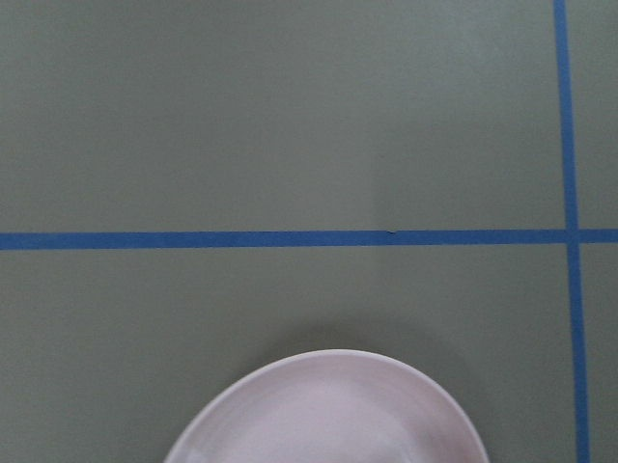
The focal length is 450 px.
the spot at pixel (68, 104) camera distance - 26.5 cm
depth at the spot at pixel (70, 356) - 25.3 cm
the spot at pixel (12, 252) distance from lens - 25.4 cm
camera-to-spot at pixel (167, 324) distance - 26.1 cm
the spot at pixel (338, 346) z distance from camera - 27.2 cm
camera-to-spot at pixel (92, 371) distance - 25.4 cm
